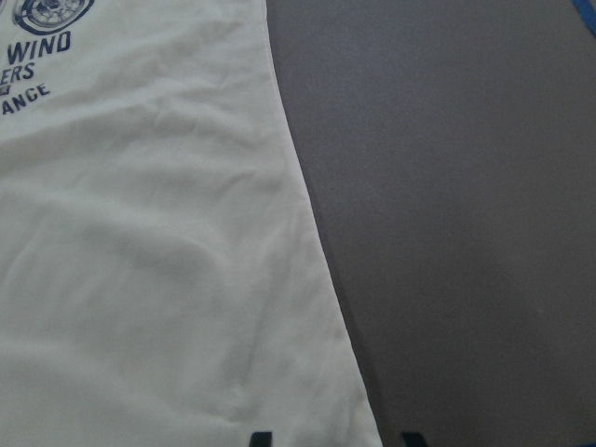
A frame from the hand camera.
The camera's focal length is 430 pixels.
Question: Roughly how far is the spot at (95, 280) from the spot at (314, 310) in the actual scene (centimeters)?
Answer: I'd say 9.9 centimeters.

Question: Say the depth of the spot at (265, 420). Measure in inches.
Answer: Roughly 6.5 inches from the viewpoint.

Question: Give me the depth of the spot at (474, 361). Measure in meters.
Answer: Estimated at 0.173 meters.

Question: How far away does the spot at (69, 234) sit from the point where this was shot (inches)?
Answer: The camera is 8.0 inches from the spot at (69, 234).

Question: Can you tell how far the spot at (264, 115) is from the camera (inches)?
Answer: 9.0 inches.

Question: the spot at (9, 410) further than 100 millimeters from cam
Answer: yes

